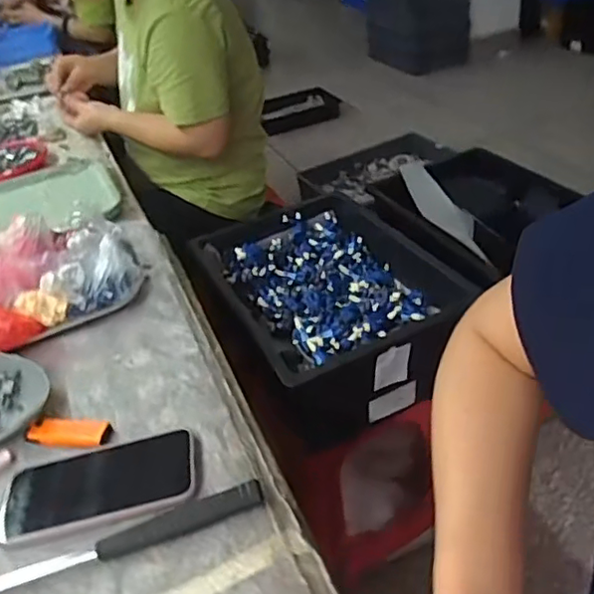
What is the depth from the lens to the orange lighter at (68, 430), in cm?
57.4
